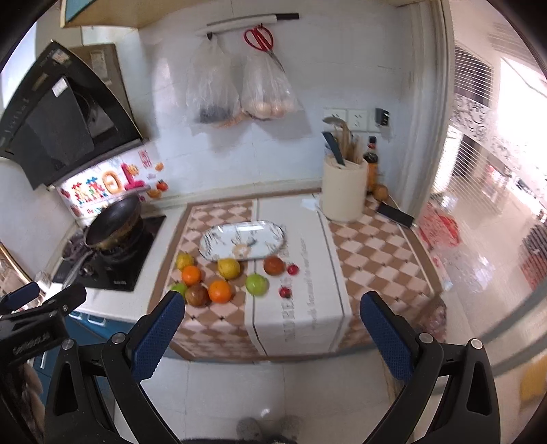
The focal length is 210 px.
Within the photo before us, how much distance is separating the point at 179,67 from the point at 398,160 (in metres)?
0.948

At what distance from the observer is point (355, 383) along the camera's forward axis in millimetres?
897

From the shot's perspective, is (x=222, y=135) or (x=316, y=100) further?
(x=222, y=135)

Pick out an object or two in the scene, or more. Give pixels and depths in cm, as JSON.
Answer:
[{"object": "black wok", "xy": [114, 220], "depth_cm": 75.4}, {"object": "yellow fruit", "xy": [228, 268], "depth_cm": 56.6}, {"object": "checked cloth", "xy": [376, 246], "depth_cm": 61.7}, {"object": "cream utensil holder", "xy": [343, 191], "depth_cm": 63.0}, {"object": "dark phone", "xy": [394, 213], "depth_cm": 70.2}, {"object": "oval patterned plate", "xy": [242, 239], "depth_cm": 69.6}]

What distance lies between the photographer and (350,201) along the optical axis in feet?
2.133

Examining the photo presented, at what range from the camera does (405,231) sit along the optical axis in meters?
0.643

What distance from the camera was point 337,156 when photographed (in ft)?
1.977

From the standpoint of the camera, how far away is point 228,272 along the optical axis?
566 millimetres

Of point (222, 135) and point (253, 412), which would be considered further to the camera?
point (253, 412)

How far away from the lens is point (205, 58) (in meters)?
0.453

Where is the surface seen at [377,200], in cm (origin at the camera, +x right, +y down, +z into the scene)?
(43.0, -12.8, 77.9)

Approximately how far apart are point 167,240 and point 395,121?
102.4 cm

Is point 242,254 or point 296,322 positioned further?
point 242,254

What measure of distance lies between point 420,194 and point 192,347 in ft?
3.360

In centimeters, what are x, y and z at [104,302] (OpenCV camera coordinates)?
(-60.4, 25.4, 55.0)

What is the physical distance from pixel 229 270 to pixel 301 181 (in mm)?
495

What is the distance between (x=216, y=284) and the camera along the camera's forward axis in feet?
1.742

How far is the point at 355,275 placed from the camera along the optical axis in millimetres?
552
